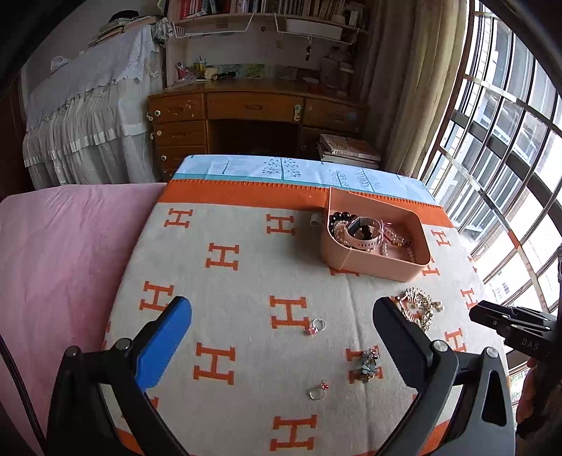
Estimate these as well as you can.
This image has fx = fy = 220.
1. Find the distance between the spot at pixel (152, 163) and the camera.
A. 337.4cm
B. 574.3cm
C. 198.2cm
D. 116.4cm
D. 116.4cm
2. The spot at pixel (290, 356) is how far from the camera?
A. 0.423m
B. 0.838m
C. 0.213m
C. 0.213m
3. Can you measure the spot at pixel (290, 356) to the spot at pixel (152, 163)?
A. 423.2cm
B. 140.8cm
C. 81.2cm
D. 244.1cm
B. 140.8cm
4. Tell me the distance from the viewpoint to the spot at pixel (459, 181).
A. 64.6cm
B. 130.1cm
A. 64.6cm
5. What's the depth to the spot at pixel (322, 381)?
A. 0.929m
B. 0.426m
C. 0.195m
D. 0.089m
C. 0.195m
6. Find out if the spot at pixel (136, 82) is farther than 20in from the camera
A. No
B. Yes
B. Yes
